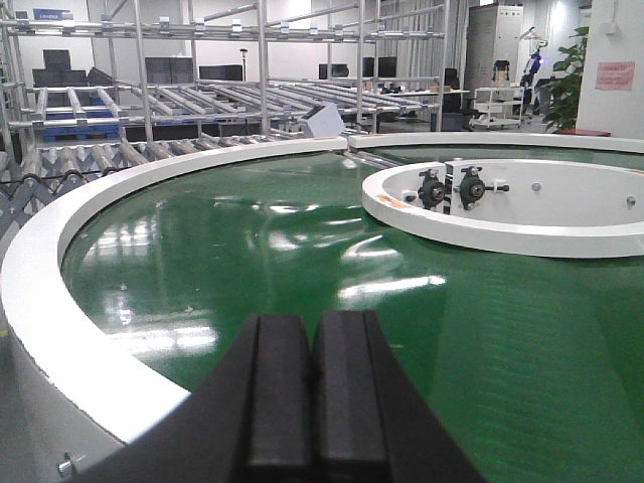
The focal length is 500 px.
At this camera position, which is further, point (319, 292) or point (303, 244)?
point (303, 244)

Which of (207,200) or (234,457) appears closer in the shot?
(234,457)

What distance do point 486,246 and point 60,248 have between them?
0.58 meters

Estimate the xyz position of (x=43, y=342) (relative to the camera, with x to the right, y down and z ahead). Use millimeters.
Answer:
(-227, 102, 421)

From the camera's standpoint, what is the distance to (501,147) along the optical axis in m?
1.65

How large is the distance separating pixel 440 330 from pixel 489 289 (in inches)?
4.91

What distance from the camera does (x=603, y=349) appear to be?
468 mm

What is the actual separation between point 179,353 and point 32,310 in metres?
0.15

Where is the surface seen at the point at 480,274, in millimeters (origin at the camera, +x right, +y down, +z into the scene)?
(212, 68, 637)

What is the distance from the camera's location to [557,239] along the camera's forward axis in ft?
2.21

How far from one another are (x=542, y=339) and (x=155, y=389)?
35.8cm

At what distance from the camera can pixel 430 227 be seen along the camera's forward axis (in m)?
0.75

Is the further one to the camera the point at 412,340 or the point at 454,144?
the point at 454,144

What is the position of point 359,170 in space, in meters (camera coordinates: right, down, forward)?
(0.118, -0.130, 1.278)

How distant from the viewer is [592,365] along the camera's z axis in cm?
44.5

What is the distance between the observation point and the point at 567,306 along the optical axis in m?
0.55

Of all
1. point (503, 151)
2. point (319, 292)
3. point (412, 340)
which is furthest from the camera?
point (503, 151)

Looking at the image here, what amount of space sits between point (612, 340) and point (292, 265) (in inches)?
14.54

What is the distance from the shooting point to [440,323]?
51.7cm

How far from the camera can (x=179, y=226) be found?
32.72 inches

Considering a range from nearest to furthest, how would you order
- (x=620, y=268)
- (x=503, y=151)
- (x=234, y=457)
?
(x=234, y=457)
(x=620, y=268)
(x=503, y=151)

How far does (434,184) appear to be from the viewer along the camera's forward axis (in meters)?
1.13

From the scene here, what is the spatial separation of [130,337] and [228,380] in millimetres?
433
